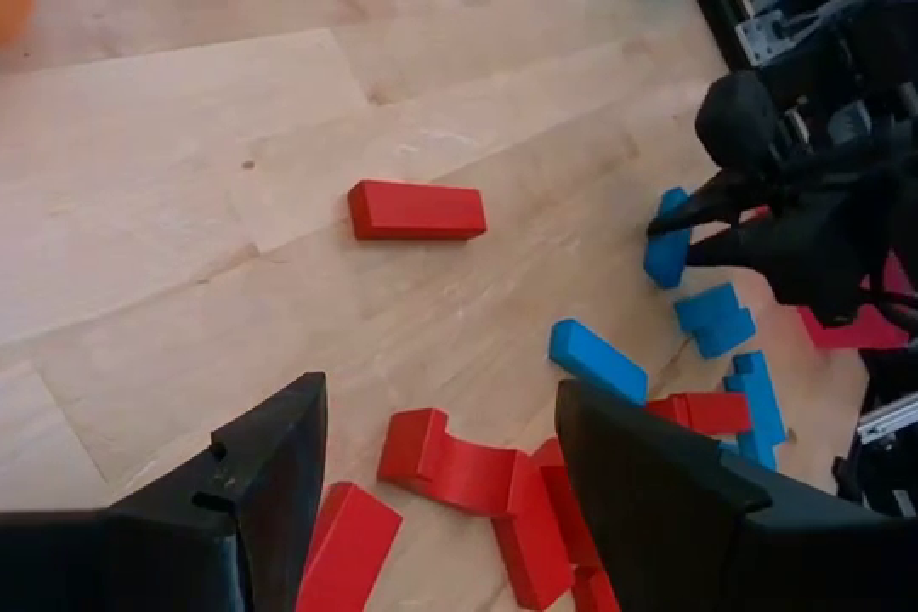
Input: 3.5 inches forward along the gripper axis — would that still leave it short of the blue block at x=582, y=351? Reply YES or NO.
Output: YES
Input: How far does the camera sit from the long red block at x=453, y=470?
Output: about 9.7 inches
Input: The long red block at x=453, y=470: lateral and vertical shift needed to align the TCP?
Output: right 0.6 inches / down 3.7 inches
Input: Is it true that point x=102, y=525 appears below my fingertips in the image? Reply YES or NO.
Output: YES
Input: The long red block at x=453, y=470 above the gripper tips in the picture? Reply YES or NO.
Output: NO
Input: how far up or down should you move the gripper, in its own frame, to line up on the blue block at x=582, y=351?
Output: down 3.0 inches
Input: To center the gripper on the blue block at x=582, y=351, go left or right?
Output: right
